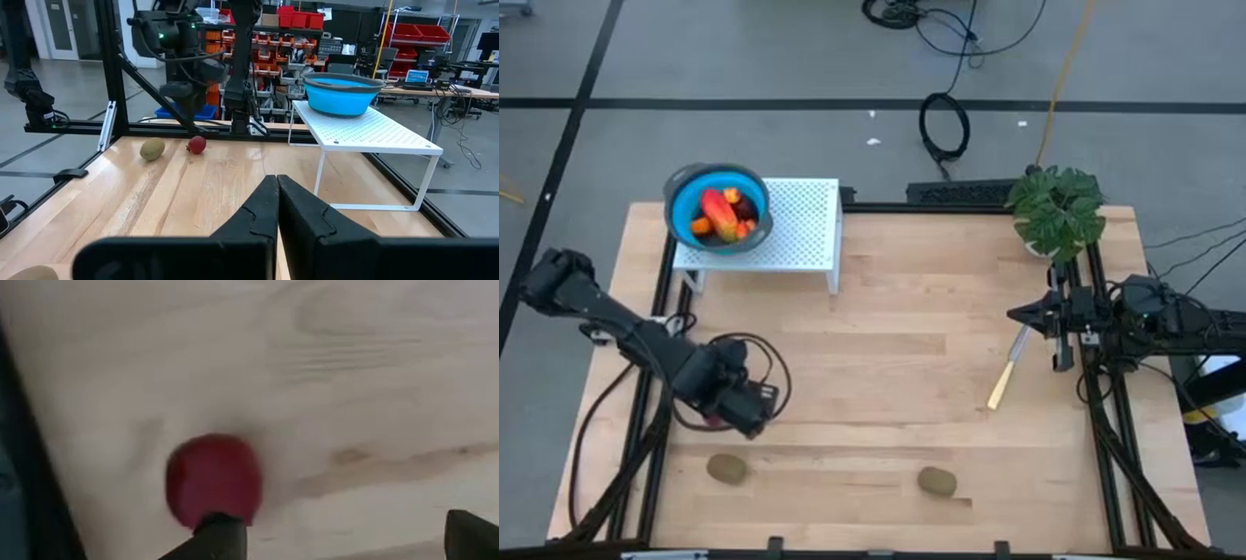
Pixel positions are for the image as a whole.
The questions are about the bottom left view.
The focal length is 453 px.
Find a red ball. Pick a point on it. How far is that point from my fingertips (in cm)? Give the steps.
Where the fingertips would meet: at (344, 526), depth ≈ 11.0 cm
Red ball: at (214, 479), depth ≈ 20.4 cm
Forward = object depth − fingertip depth = 20.4 − 11.0 = 9.4 cm
Right of the fingertips ≈ -5.0 cm
Down from the fingertips ≈ -0.4 cm
Distance = √(forward² + right² + down²) = √(9.4² + (-5.0)² + (-0.4)²) = 10.7 cm
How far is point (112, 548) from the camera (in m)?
0.260
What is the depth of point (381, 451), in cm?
23.1
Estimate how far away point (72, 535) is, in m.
0.255
